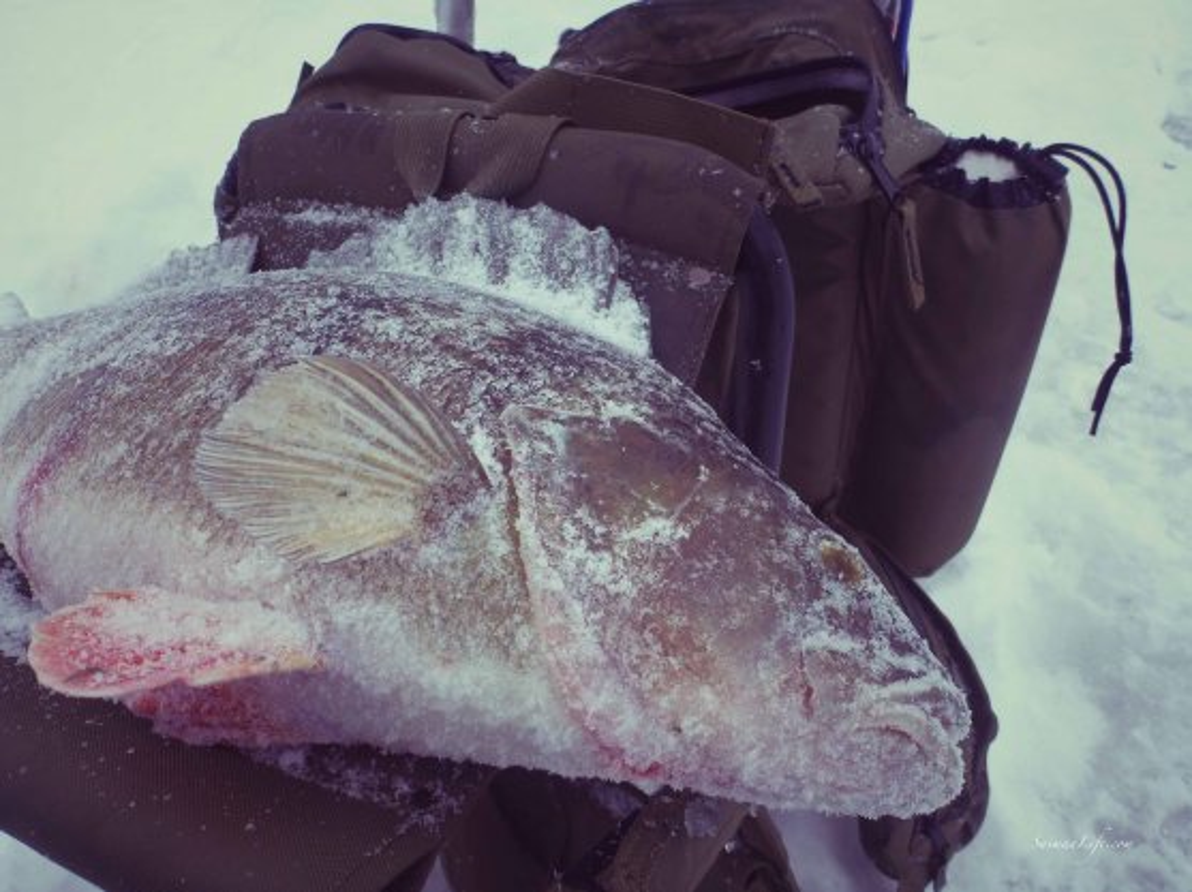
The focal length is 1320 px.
Input: I want to know how far the backpack flap seen at x=512, y=167 is from the camera. Measure in cm. No need to be exact.
Output: About 71 cm.
Input: distance from camera to point x=1062, y=595? Measure in cm. No need to be exact.
Output: About 98 cm.
Input: In this picture, how far from the camera is point x=210, y=341? Measure in cm. No need to be exact.
Output: About 64 cm.
Input: I want to know how far point x=638, y=493 is from the camera. Measure in cm. No need to be exact.
Output: About 56 cm.
Input: Not the pixel distance, the real one: how far is the backpack flap seen at x=512, y=167 from point x=118, y=617? Measure in cm. No need to be exact.
Output: About 32 cm.
Input: I want to know how far point x=638, y=493 is from point x=210, y=341. Measure in cm. No need to be exact.
Output: About 23 cm.
Input: How far back from the lens is point x=118, y=617? Measure in cm. No need to be exact.
Output: About 55 cm.
